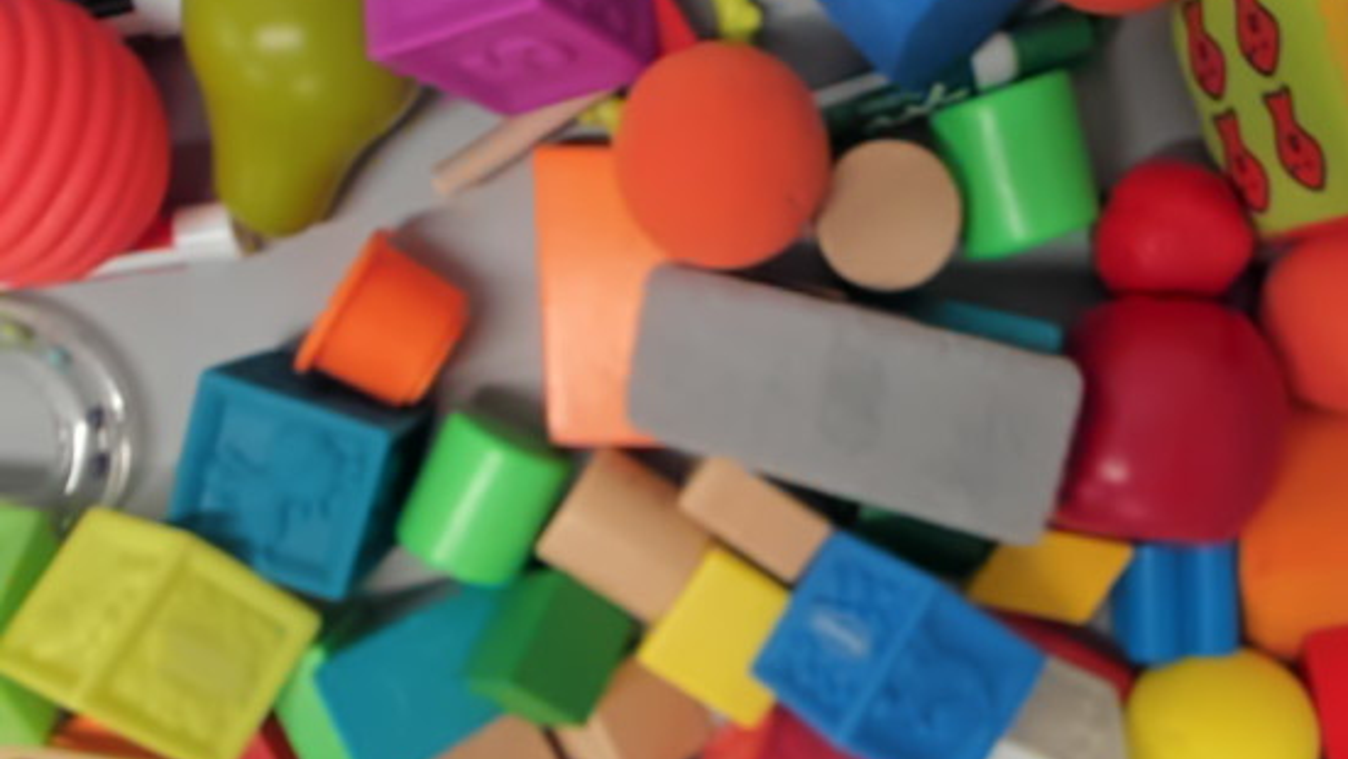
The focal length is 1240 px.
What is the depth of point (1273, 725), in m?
0.40
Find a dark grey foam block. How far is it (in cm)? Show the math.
Location: (943, 427)
Endpoints: (637, 349), (1066, 458)
Apparent size = √((1066 - 637)² + (458 - 349)²) = 443 px
Actual size ≈ 12.6 cm
Distance = focal length × actual size / apparent size = 1240 × 12.6 / 443 = 35.3 cm
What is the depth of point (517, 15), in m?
0.31
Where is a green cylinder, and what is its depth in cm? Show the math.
Location: (1014, 145)
Endpoints: (998, 91), (1038, 243)
Apparent size = √((1038 - 998)² + (243 - 91)²) = 157 px
Actual size ≈ 4.4 cm
Distance = focal length × actual size / apparent size = 1240 × 4.4 / 157 = 34.8 cm
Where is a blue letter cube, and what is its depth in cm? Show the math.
Location: (899, 669)
Endpoints: (790, 604), (1004, 733)
Apparent size = √((1004 - 790)² + (733 - 604)²) = 250 px
Actual size ≈ 7.5 cm
Distance = focal length × actual size / apparent size = 1240 × 7.5 / 250 = 37.2 cm
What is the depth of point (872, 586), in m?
0.36
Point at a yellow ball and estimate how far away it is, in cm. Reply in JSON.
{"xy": [1219, 730], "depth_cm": 39.6}
